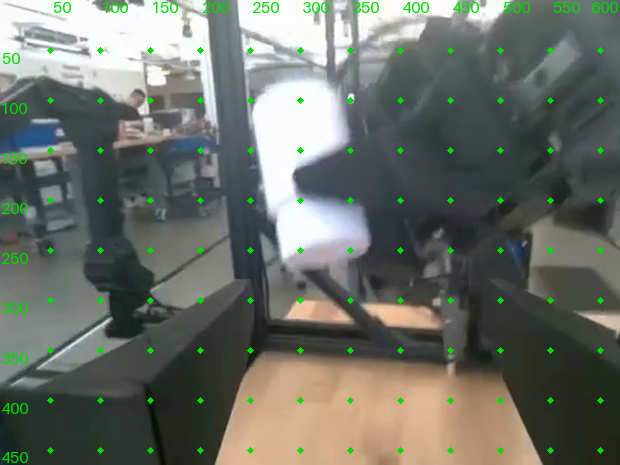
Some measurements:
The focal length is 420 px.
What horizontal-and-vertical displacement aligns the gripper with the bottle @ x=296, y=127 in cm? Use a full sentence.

Centering the claw on the bottle @ x=296, y=127 means moving it 2.7 centimetres to the left and 3.5 centimetres up.

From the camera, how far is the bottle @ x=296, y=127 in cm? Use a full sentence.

The bottle @ x=296, y=127 lies at roughly 17.7 centimetres from the camera.

